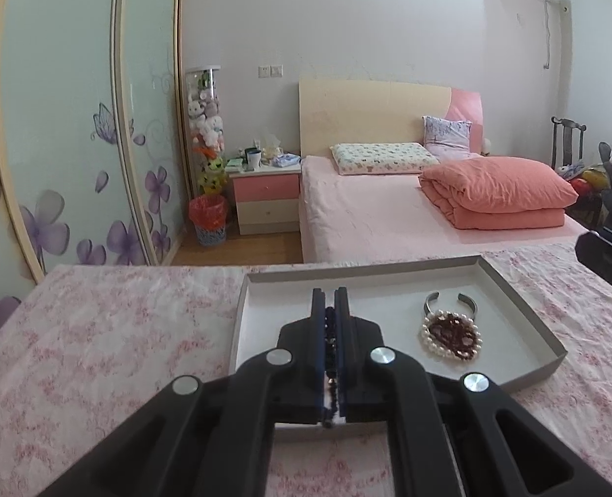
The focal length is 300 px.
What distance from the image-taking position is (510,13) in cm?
157.2

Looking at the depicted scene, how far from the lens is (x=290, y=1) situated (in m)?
1.605

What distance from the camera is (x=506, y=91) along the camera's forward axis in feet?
6.407

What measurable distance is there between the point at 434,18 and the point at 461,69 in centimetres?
47.1

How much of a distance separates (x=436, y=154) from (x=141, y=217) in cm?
190.5

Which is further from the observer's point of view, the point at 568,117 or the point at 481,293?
the point at 568,117

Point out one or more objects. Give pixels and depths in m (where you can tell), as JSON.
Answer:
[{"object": "pearl bracelet", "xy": [451, 337]}, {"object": "nightstand", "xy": [263, 193], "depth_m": 1.946}, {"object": "black bead strand", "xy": [329, 336]}, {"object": "pink floral cloth", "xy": [109, 336], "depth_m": 0.309}, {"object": "silver cuff", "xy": [451, 302], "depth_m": 0.348}, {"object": "bed", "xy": [379, 217], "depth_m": 1.271}]

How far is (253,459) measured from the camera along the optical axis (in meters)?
0.049

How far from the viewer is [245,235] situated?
2.088 m

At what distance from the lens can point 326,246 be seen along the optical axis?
110.7cm

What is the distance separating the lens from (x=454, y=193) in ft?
3.864

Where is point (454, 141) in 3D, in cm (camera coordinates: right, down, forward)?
(110.3, -78.8, 194.7)

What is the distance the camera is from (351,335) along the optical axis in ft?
0.300

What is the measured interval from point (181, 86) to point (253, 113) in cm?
59.8

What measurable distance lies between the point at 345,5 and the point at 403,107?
0.903m

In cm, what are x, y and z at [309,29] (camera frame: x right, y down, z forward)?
(-0.5, -153.5, 172.5)

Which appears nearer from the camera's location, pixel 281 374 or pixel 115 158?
pixel 281 374

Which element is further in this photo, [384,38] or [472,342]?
[384,38]
